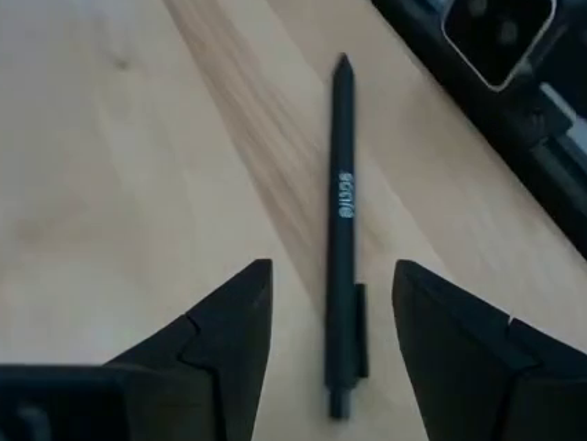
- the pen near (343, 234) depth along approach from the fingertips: 4.2 cm.
